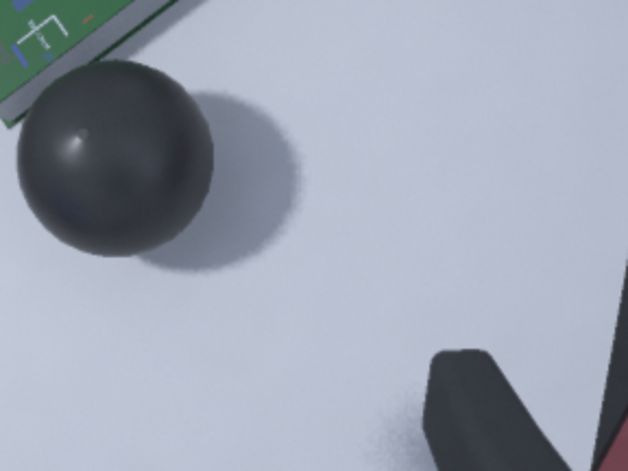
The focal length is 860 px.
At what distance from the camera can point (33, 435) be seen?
262 millimetres

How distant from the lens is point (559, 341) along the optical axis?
0.254 metres

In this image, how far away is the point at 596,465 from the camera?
0.250 meters

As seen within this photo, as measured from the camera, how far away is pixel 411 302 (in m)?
0.259

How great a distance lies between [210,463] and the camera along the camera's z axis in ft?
0.842

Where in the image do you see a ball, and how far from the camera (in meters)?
[114, 158], 0.215 meters

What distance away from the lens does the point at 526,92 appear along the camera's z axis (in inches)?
10.42
